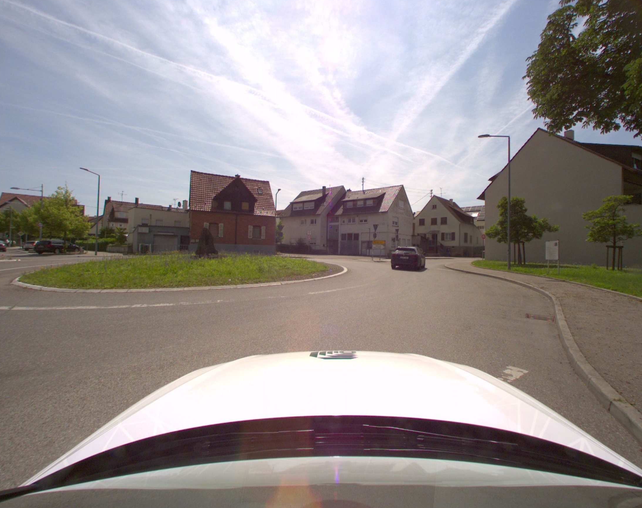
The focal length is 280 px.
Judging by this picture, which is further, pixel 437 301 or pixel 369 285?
pixel 369 285

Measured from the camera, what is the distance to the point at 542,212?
23303mm

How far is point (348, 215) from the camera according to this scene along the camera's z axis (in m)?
43.7

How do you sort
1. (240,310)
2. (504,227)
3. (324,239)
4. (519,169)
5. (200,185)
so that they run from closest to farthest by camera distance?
(240,310) < (504,227) < (519,169) < (200,185) < (324,239)

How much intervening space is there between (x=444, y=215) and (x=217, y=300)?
47.2m

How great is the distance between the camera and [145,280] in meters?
9.61

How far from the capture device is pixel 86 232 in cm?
3353

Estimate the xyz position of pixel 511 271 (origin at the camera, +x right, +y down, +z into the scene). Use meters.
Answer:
(11.05, 1.00, 16.19)

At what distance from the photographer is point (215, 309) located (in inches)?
252

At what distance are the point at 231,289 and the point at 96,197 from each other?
95.2 feet

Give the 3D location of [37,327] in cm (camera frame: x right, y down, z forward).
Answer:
(-500, 128, 522)

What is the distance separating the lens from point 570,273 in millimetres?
12941

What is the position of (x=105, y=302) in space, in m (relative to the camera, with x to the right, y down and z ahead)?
(-5.22, 1.17, 7.10)

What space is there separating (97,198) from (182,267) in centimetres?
2484

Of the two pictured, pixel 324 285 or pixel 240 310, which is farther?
pixel 324 285

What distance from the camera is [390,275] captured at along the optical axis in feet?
43.6

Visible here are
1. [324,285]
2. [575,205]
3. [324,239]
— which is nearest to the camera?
[324,285]

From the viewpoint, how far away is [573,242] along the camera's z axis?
70.1 ft

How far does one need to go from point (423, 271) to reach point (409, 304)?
1001 cm

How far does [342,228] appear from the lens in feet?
146

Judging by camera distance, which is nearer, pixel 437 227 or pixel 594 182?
pixel 594 182

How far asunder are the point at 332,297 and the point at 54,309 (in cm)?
650

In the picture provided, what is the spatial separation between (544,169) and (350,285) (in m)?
23.5
